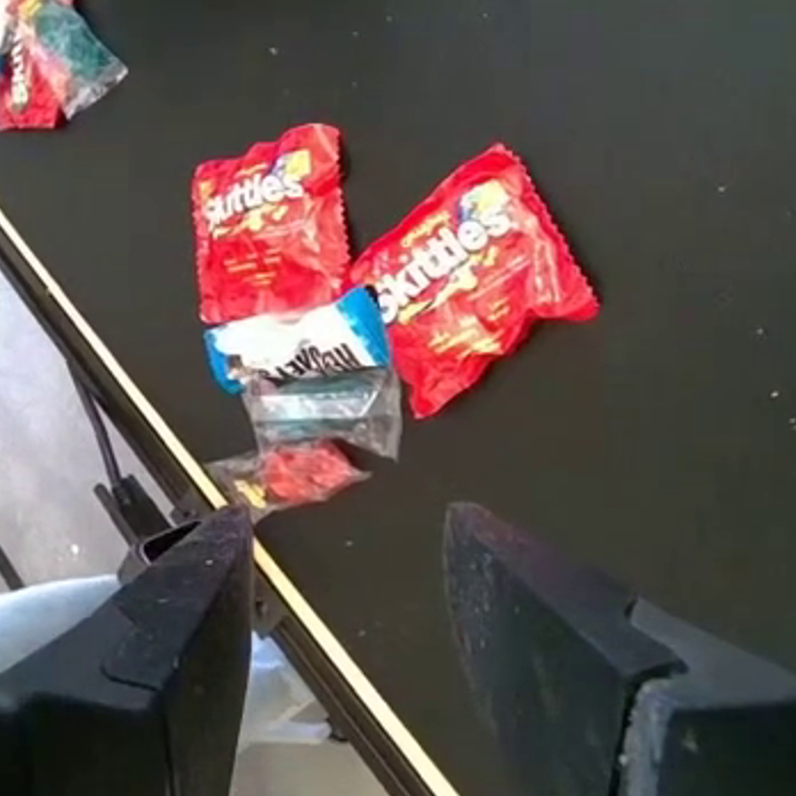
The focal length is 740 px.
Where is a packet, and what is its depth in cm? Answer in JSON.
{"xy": [470, 271], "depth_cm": 26.2}
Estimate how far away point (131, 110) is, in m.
0.366
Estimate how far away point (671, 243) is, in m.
0.234
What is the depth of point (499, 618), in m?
0.085
